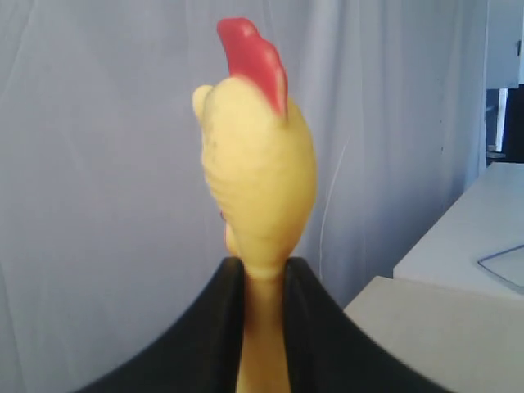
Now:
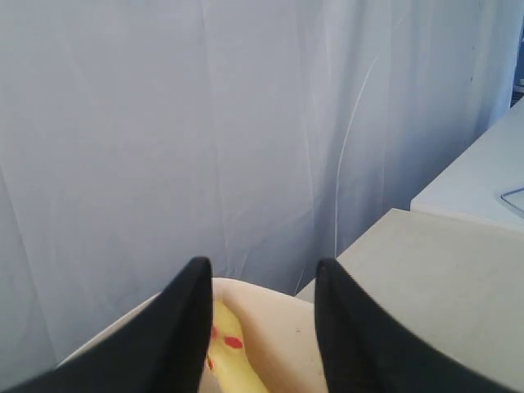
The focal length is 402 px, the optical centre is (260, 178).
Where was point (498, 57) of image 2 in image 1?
[464, 128]
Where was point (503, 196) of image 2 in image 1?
[480, 262]
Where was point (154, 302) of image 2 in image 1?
on the gripper
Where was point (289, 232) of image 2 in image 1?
hidden
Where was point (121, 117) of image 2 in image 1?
[113, 197]
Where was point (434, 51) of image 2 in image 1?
[404, 126]
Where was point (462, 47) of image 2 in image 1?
[429, 120]
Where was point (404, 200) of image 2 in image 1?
[387, 266]
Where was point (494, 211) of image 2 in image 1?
[473, 277]
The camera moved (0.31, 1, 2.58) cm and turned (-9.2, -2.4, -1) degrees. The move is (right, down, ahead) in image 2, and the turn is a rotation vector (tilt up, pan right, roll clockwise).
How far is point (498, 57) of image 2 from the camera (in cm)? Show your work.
In image 1: (464, 128)
Lens distortion: small
With the camera's turn undone = (464, 128) rotated by (9.2, 2.4, 1) degrees = (495, 63)
Disparity in y = 63 - 57 = 6 px, too small to triangulate
Estimated depth ~ 147.2 cm
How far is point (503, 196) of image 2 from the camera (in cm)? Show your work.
In image 1: (480, 262)
Lens distortion: small
With the camera's turn undone = (480, 262) rotated by (9.2, 2.4, 1) degrees = (496, 201)
Disparity in x = 496 - 503 = -7 px, too small to triangulate
Estimated depth ~ 78.8 cm
